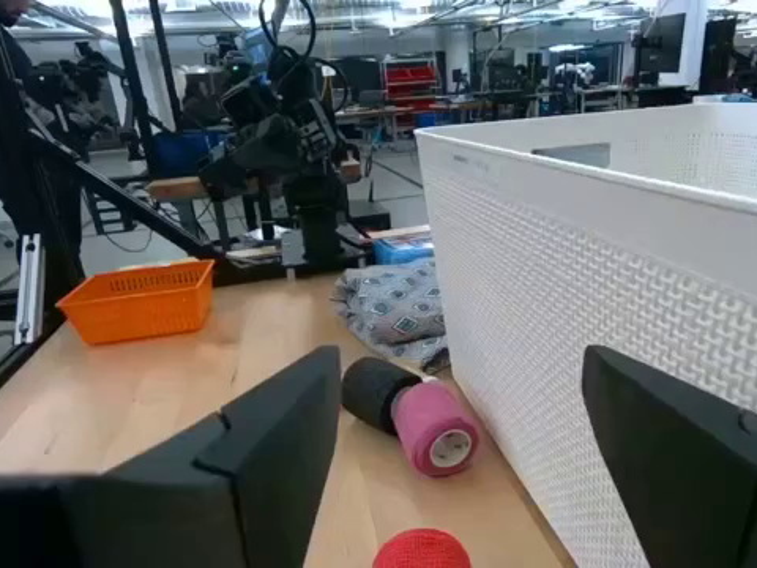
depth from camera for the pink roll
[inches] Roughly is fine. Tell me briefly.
Estimated at 13 inches.
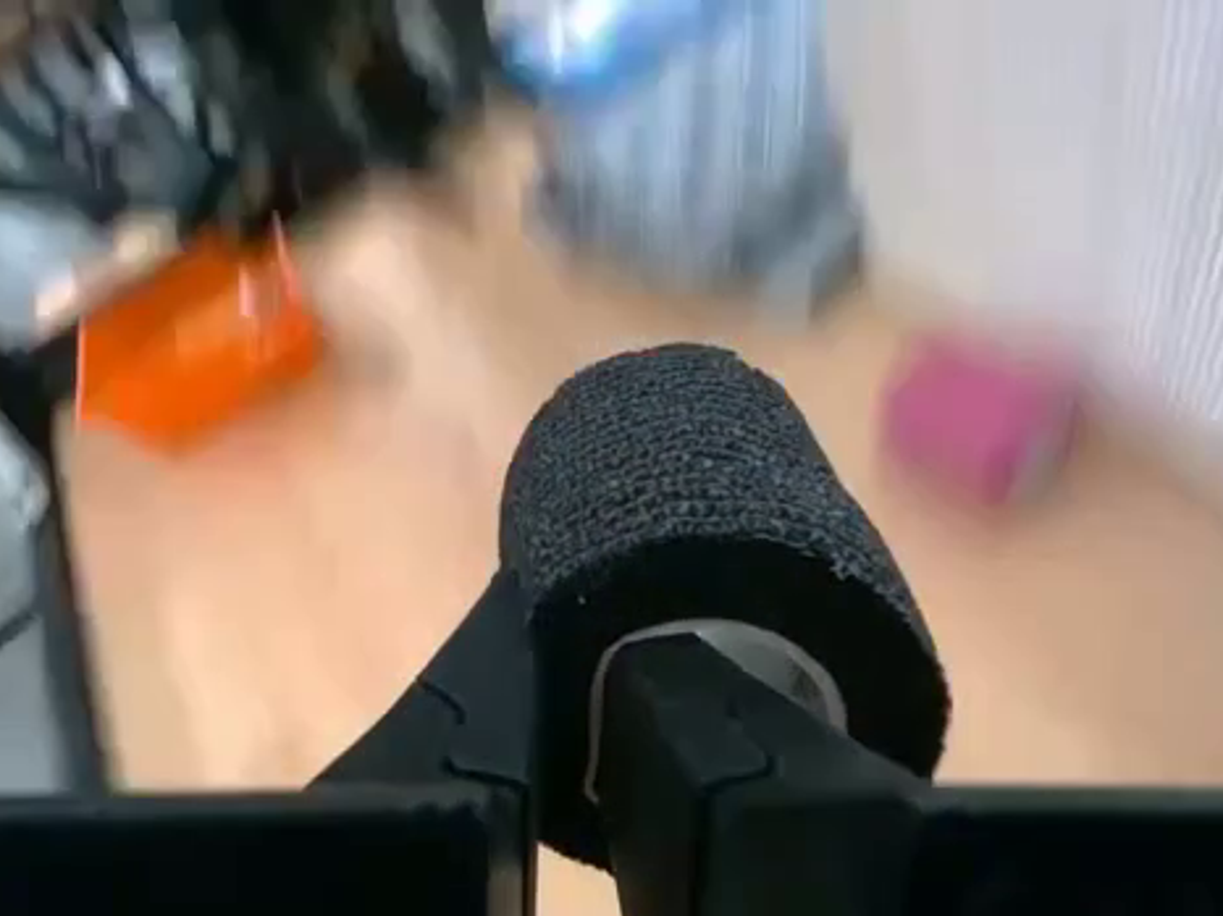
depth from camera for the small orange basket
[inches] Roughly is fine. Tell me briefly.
Estimated at 23 inches.
